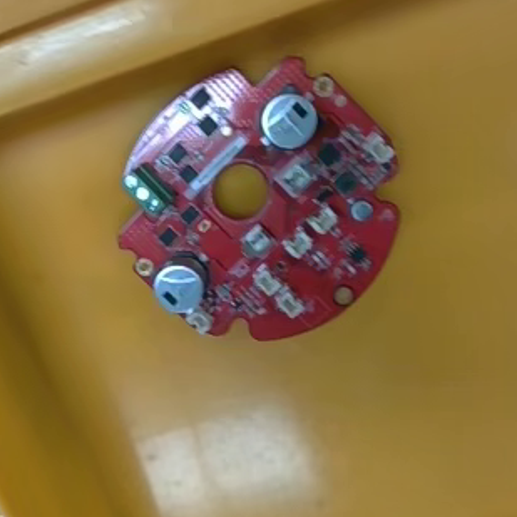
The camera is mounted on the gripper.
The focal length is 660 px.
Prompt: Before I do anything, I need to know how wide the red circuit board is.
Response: About 3.6 inches.

